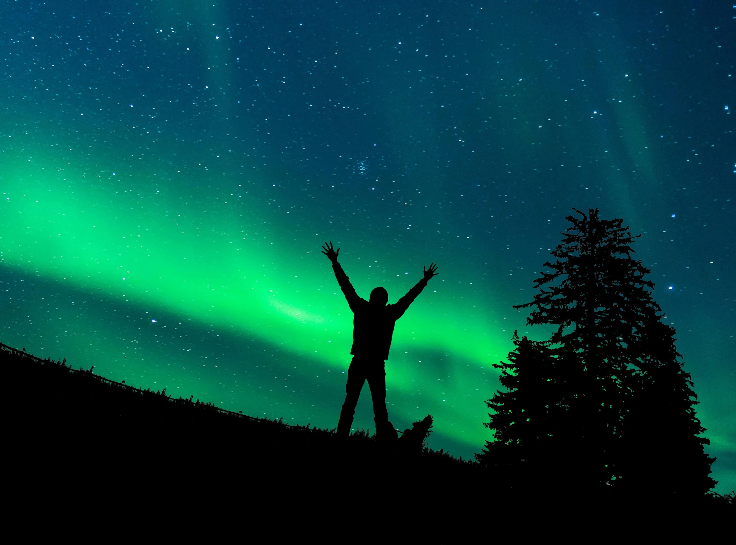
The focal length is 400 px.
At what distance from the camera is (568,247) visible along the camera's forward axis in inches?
752

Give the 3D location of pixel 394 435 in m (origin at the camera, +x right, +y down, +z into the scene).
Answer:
(0.41, 2.53, 6.18)

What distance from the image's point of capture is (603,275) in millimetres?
17969

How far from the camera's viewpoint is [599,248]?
18.7 m

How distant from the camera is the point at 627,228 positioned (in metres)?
18.5

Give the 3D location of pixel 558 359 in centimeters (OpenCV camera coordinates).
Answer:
(808, 371, 1698)

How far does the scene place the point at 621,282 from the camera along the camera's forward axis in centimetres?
1772

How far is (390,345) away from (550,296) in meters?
14.7

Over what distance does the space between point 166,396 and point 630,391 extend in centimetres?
1683

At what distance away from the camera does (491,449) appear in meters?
26.2

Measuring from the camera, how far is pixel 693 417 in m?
20.8

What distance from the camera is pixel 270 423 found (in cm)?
686

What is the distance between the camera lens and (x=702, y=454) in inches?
811

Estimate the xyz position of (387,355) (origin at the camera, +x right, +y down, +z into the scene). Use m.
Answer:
(0.30, 1.29, 6.19)
